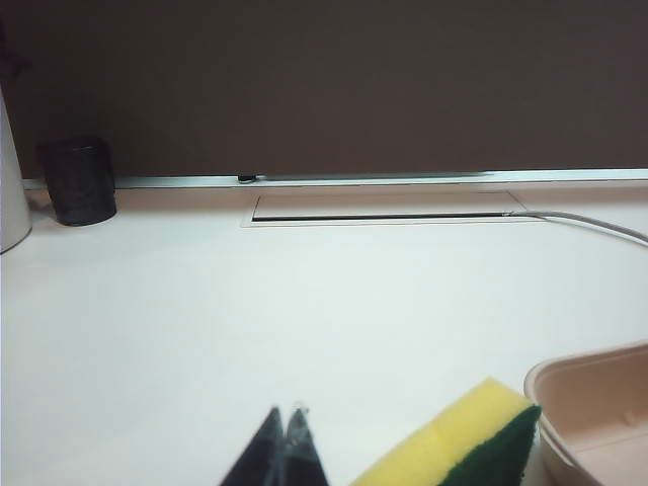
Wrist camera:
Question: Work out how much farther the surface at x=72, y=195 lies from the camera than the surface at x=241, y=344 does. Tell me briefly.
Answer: The surface at x=72, y=195 sits 200 mm further back.

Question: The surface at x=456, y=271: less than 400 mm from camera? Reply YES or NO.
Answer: NO.

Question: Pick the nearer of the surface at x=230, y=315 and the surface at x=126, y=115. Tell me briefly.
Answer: The surface at x=230, y=315 is nearer the lens.

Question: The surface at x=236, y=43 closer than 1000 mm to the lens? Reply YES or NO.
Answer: YES.

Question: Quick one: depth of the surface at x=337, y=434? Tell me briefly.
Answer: The surface at x=337, y=434 sits about 298 mm away.

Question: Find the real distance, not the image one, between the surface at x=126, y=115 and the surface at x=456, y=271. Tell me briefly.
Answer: About 504 mm, straight-line.

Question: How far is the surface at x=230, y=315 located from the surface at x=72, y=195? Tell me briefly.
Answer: I get 310 mm.

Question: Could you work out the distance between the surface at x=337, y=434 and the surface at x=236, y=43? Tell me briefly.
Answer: Estimated: 519 mm.

